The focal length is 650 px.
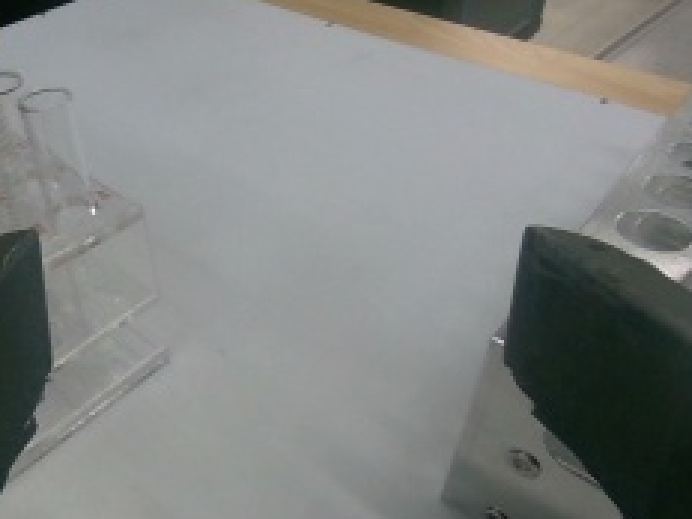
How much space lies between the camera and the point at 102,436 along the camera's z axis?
0.690 ft

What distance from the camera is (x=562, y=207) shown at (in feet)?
1.073

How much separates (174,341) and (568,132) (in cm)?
25.0

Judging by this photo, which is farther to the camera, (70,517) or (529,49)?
(529,49)

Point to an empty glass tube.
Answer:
[49, 141]

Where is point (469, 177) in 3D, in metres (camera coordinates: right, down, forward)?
(0.060, -0.041, 0.343)

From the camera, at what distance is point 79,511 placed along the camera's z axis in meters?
0.189

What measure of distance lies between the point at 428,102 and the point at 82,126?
0.676ft

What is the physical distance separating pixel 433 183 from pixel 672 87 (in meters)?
0.229

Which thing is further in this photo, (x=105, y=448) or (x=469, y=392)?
(x=469, y=392)

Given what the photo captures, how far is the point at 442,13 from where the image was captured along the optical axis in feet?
4.993

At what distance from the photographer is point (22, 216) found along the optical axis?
0.185m

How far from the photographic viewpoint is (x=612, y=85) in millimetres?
471

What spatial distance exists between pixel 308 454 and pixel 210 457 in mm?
32

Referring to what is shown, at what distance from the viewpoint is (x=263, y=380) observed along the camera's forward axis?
23.5 cm

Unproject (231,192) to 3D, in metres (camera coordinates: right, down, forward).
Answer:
(-0.058, -0.034, 0.323)

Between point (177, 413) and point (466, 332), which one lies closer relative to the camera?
point (177, 413)

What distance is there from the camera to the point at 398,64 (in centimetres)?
44.2
